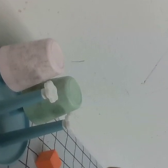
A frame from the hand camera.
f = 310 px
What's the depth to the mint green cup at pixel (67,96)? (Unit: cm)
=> 51.5 cm
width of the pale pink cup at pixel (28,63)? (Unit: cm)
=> 6.7 cm
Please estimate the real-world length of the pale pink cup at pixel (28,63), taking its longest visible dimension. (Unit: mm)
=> 103 mm
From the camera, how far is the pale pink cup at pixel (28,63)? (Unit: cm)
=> 48.1 cm
